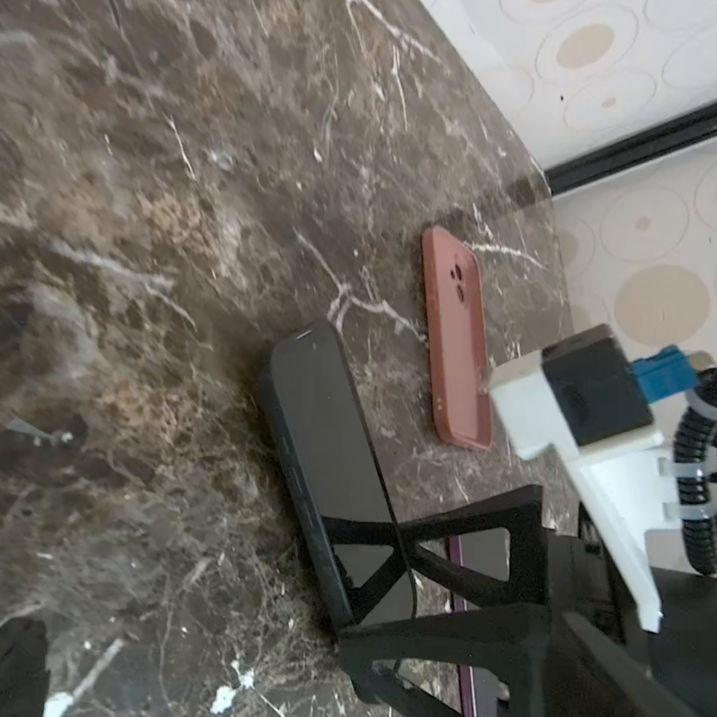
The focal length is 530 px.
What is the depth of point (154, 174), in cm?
21.2
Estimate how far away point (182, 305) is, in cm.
21.0
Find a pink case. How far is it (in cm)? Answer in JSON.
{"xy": [453, 278], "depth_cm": 42.0}
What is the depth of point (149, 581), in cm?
17.7
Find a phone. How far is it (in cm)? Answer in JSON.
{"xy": [310, 404], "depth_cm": 24.2}
